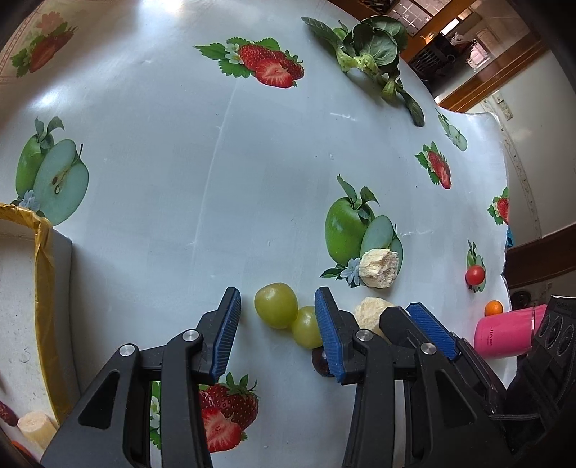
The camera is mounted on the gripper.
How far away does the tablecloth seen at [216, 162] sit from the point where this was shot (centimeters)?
12.7
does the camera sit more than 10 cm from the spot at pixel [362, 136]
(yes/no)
Yes
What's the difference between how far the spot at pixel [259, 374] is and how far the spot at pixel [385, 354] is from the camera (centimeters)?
5.5
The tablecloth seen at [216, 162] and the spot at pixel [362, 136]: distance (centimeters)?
13.5
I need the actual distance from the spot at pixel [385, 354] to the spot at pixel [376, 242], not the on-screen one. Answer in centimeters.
11.6
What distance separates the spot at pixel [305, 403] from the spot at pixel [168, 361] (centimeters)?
11.0
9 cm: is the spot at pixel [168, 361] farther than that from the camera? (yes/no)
No
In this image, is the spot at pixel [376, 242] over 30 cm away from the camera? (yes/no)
No
